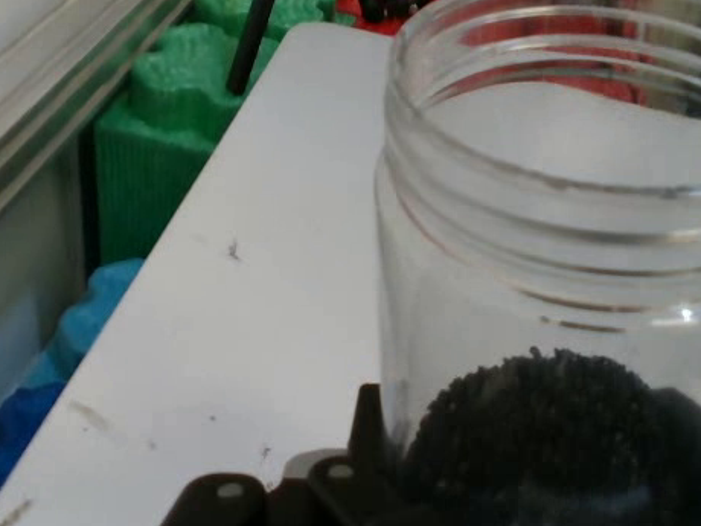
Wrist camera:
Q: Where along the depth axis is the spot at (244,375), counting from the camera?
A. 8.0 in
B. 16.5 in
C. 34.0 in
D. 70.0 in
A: B.
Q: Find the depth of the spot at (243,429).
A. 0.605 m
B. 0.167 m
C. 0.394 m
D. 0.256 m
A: C.
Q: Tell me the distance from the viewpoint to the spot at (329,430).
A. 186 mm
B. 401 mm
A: B.
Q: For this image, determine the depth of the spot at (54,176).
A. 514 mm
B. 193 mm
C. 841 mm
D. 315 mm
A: C.
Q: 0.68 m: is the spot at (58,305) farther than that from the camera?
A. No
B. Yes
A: B.
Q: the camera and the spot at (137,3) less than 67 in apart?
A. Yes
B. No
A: A.
